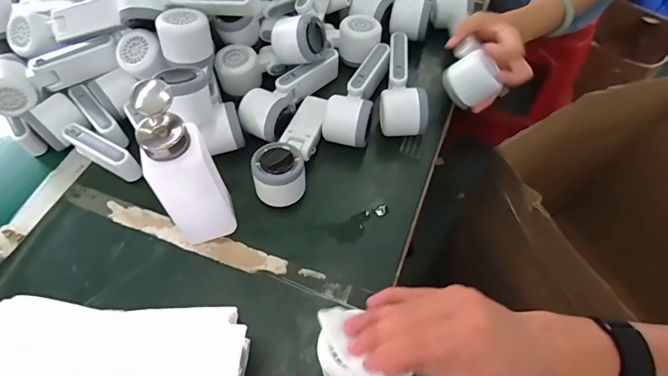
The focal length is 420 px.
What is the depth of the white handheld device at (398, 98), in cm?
56.0
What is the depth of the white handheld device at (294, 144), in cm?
51.5
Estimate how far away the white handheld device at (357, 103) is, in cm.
55.4
